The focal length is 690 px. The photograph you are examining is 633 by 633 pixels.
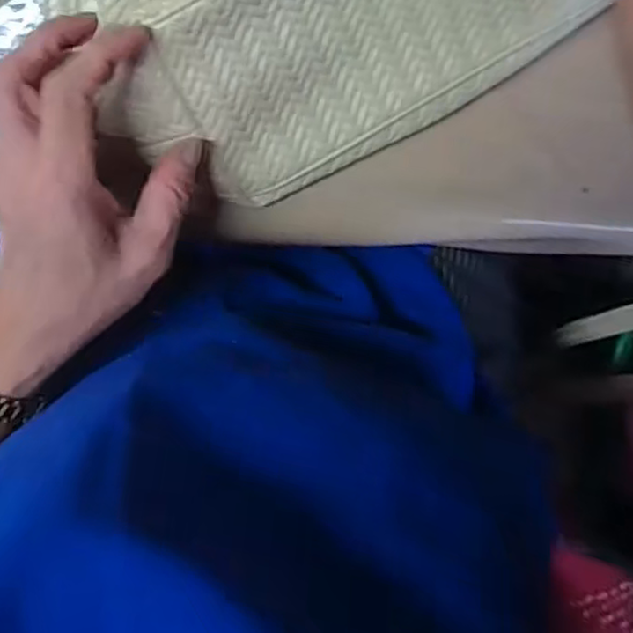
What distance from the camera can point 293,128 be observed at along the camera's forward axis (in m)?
0.333

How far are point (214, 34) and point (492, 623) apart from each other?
235mm

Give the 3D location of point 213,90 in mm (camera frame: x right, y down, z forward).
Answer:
(-47, -106, 301)

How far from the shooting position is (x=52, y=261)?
0.276 m

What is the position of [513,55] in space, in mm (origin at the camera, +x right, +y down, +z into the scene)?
(102, -136, 349)

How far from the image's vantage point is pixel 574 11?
33.7cm

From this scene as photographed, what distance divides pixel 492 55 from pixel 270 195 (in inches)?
5.27

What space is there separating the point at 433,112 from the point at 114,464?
0.781 ft

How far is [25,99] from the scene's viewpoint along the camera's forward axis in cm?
25.7

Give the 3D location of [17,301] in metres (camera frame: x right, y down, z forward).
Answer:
(-0.129, -0.008, 0.290)

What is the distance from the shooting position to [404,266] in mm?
463

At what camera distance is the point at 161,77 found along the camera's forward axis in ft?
0.952

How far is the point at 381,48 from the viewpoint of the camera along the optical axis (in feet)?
1.071

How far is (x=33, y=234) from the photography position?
10.77 inches

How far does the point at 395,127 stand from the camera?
35.2cm

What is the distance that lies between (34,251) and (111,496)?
12.3 cm
